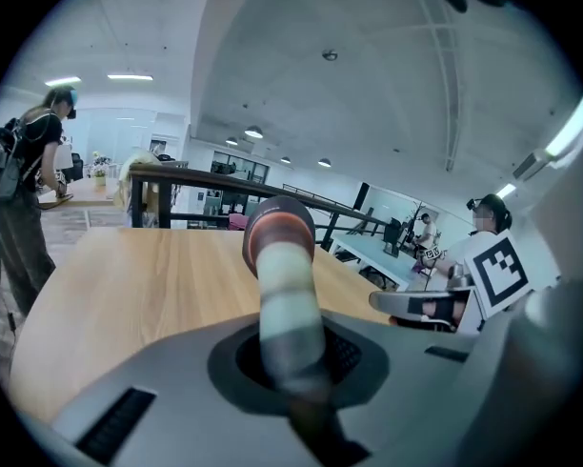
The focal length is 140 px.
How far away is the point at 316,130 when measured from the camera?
420.4cm

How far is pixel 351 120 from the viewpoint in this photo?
313.8cm

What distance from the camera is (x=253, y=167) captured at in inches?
258.87

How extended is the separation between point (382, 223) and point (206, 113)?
6.649 metres

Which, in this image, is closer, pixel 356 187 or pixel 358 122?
pixel 358 122

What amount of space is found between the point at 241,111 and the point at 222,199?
4.225m

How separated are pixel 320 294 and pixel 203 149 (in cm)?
715.9

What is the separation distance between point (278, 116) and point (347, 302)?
17.592 ft

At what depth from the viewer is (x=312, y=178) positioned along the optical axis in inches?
256.44

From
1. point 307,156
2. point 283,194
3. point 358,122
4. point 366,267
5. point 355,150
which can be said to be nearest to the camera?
point 283,194

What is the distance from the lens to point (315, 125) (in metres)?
3.942

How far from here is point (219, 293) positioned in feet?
1.128

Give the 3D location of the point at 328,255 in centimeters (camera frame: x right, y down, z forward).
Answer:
(21.2, 13.0, 81.4)

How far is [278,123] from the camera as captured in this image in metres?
4.371

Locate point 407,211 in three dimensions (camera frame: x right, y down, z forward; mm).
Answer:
(3903, -769, 4091)

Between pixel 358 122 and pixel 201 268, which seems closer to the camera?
pixel 201 268

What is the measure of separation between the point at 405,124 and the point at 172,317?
4451mm

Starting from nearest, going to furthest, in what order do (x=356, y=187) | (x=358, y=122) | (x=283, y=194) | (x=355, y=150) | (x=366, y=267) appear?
(x=283, y=194)
(x=366, y=267)
(x=358, y=122)
(x=355, y=150)
(x=356, y=187)

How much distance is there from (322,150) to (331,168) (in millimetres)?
869

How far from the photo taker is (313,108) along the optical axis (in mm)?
3118

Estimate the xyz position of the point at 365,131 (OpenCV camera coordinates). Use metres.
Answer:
(2.092, -2.914, 3.341)

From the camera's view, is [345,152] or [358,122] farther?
[345,152]

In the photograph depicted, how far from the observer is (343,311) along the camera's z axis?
42.0cm
